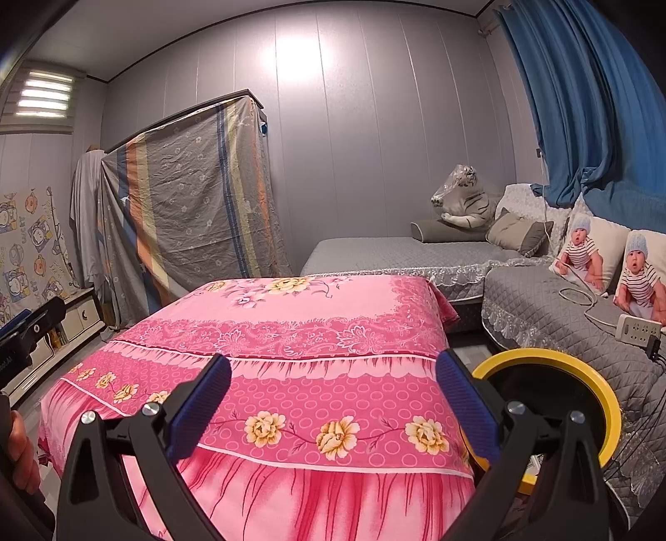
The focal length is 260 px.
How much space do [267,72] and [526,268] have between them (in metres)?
2.44

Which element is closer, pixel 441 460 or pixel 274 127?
pixel 441 460

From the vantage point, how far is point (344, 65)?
161.4cm

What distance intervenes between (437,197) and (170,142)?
1992mm

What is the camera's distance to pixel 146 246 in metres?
1.56

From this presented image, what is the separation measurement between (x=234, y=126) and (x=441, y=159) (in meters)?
1.65

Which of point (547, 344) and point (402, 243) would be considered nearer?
point (547, 344)

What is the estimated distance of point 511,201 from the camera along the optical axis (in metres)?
1.59

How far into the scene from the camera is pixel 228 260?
1599 mm

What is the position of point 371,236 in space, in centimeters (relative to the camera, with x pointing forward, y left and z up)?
(209.1, -31.4, 38.1)

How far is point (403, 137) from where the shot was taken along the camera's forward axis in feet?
5.96

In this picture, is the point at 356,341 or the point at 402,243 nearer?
the point at 356,341

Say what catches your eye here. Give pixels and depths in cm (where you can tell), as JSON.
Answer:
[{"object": "grey quilted sofa", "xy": [541, 308], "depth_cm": 69.1}, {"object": "plush tiger", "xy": [462, 199], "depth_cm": 174.4}, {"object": "white power strip", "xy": [637, 328]}]

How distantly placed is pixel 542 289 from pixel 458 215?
1161mm

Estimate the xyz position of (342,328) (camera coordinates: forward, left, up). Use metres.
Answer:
(0.441, -0.016, -0.079)

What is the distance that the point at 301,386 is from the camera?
0.993 ft

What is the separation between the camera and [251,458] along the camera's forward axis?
196 millimetres

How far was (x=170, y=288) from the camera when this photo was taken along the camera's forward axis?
162.2cm
